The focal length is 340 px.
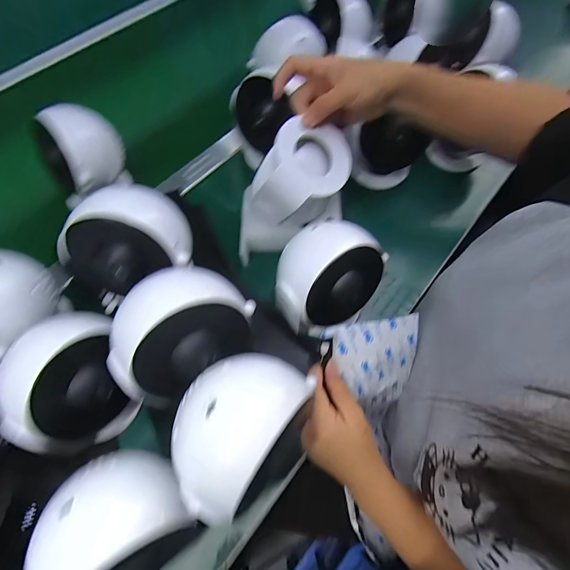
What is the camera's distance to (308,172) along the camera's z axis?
1.173 ft

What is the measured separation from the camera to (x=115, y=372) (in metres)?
0.26

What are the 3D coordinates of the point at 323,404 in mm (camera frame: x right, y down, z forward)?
(35, 108, 310)

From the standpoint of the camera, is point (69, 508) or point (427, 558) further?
point (427, 558)

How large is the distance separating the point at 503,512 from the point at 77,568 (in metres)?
0.27

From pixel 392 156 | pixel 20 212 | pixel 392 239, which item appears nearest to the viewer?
pixel 392 156

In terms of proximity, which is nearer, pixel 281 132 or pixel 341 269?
pixel 341 269

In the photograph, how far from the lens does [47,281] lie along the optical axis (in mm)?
353

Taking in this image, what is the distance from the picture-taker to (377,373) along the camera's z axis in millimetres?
351

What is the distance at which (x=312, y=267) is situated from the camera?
31.9cm

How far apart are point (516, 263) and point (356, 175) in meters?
0.29

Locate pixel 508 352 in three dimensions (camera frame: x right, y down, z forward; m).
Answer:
(0.159, 0.048, 0.245)

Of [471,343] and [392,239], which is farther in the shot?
[392,239]

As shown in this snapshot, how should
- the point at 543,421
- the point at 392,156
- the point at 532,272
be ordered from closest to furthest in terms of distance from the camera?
1. the point at 543,421
2. the point at 532,272
3. the point at 392,156

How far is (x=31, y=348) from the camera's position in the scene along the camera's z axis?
29.2cm

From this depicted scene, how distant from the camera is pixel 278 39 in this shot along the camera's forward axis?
54.9 cm

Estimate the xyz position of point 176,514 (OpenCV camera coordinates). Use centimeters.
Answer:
(-7.5, 15.7, 23.6)

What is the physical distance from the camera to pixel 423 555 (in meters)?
0.31

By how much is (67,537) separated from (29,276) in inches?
9.41

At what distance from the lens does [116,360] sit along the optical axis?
0.839 ft

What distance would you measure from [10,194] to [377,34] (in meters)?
0.81

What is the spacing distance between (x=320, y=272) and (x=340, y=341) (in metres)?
0.08

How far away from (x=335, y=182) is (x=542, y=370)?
0.25 metres
